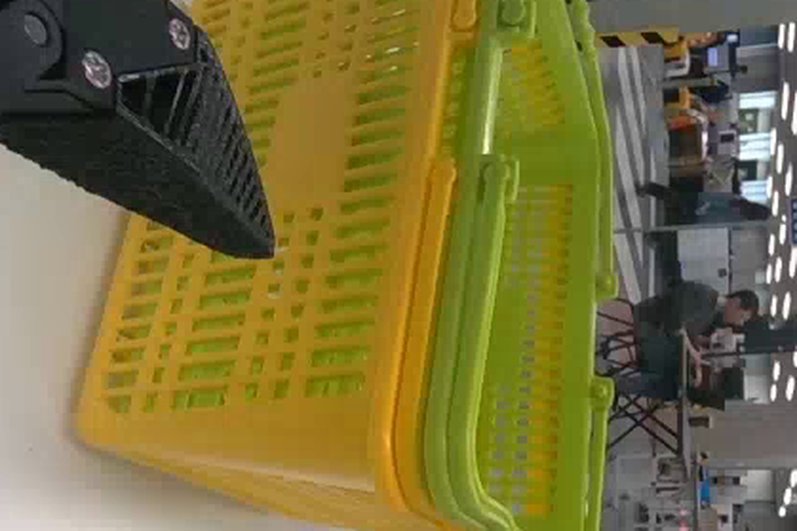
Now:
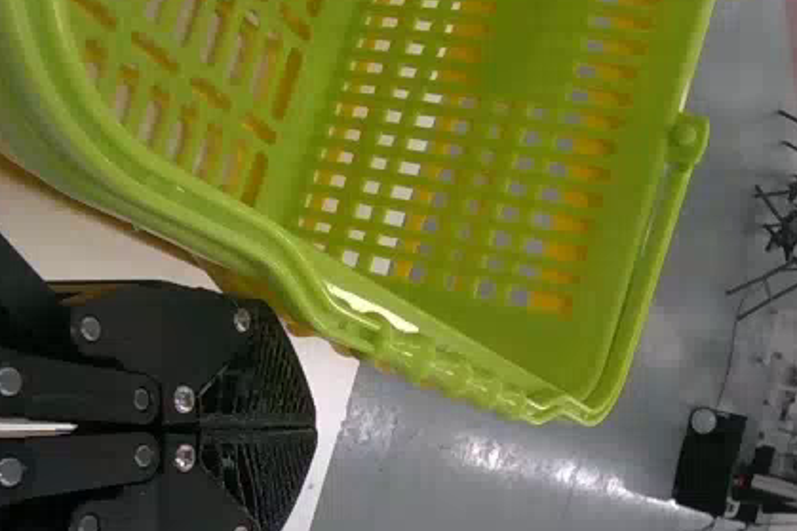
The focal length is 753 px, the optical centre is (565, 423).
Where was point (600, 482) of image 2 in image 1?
out of view
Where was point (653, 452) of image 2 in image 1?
out of view
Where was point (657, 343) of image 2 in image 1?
hidden
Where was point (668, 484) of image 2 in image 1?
out of view
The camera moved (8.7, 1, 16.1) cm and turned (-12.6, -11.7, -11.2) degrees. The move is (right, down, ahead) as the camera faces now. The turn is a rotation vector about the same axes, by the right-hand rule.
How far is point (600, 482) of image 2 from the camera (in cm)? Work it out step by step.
In image 1: out of view, so can't triangulate
Depth ~ 320.3 cm
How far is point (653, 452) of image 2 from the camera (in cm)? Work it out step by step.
In image 1: out of view, so can't triangulate
Depth ~ 383.3 cm
